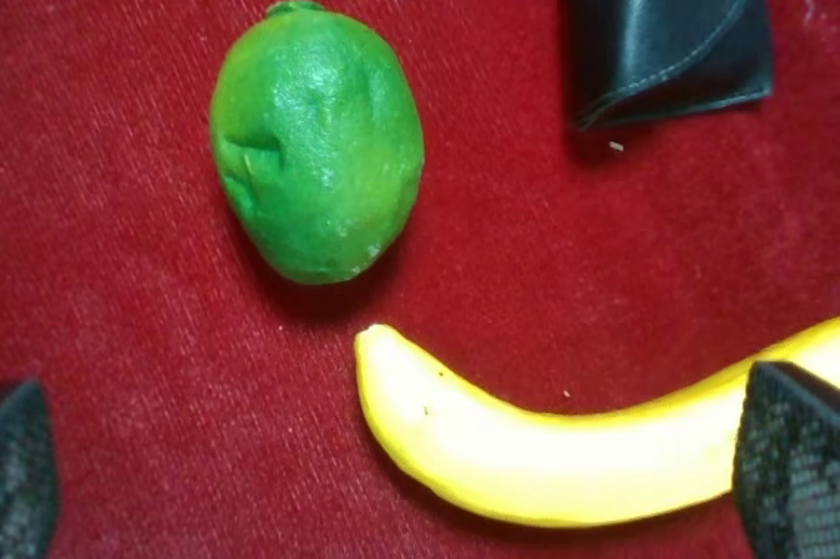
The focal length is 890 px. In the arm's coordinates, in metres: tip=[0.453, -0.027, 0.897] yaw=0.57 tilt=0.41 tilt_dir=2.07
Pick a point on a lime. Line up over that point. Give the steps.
Lime: at (319, 143)
Spot straight below the gripper: (362, 311)
Error right in the picture ≈ -0.013 m
Error up in the picture ≈ 0.051 m
Picture right, in the arm's axes = (cos(yaw), sin(yaw)) = (cos(0.57), sin(0.57)) = (0.842, 0.540)
Picture up, in the arm's axes = (-sin(yaw), cos(yaw)) = (-0.540, 0.842)
Move = error right * picture right + error up * picture up = -0.013 * (0.842, 0.540) + 0.051 * (-0.540, 0.842) = (-0.038, 0.036) m
New position = tip + move = (0.453, -0.027) + (-0.038, 0.036) = (0.415, 0.009) m
Distance to move = sqrt((-0.038)^2 + 0.036^2) = 0.052 m
Lined up before moving (within 0.02 m)? 0.052 >= 0.02, so no
